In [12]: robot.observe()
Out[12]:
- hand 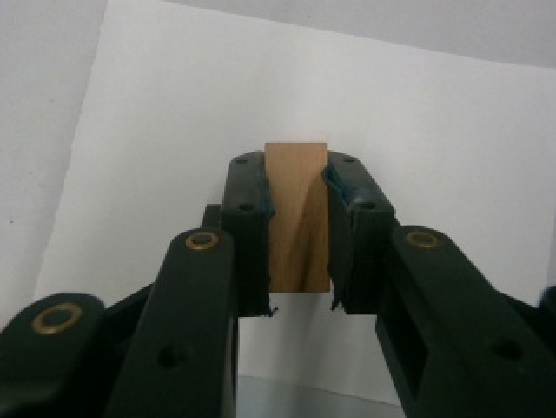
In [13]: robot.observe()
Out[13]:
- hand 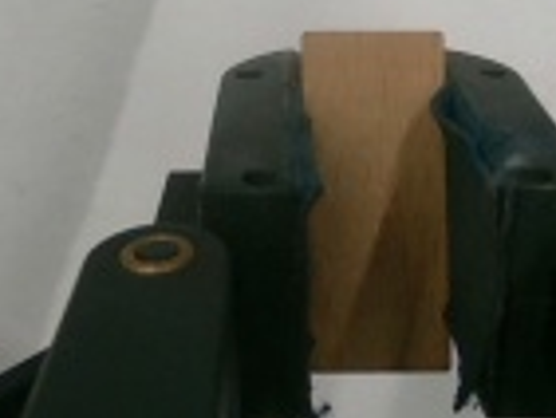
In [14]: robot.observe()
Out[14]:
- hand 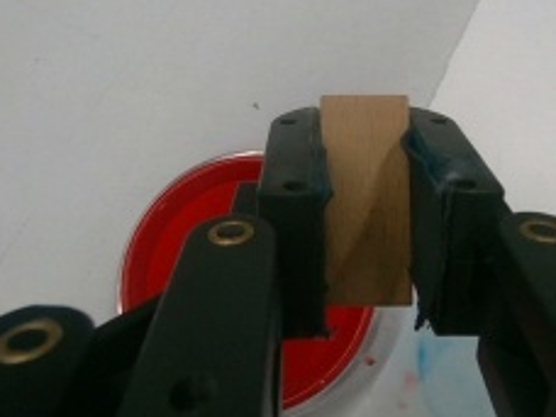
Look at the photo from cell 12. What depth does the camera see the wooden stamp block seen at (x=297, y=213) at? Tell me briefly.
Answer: Roughly 9.7 cm.
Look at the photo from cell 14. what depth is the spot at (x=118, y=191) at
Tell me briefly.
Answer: About 18.5 cm.
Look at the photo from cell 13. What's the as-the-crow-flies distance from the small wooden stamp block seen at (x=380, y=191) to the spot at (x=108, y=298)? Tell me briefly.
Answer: Roughly 3.8 cm.
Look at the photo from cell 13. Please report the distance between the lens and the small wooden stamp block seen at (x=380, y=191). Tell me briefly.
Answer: Looks like 9.7 cm.
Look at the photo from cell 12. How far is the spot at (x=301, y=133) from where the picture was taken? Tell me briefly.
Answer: Somewhere near 11.3 cm.
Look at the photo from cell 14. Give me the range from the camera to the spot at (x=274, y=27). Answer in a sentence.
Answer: That's 19.0 cm.
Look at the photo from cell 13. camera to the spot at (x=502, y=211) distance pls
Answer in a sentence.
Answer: I'd say 8.0 cm.
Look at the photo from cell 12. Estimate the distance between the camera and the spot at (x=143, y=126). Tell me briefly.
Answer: 11.3 cm.
